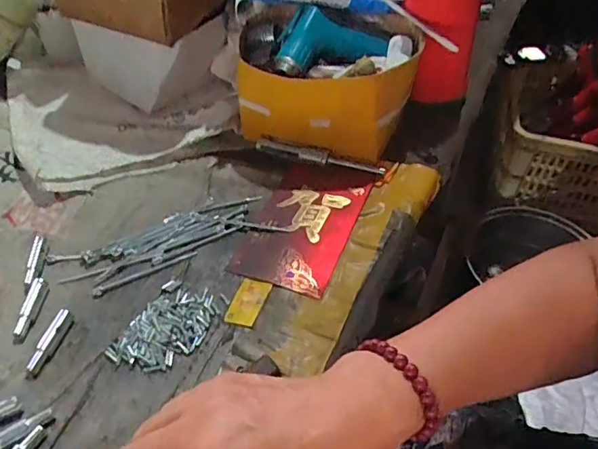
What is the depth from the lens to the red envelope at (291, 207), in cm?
46.9
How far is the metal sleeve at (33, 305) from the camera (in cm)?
40.5
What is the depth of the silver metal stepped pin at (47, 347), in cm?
37.9
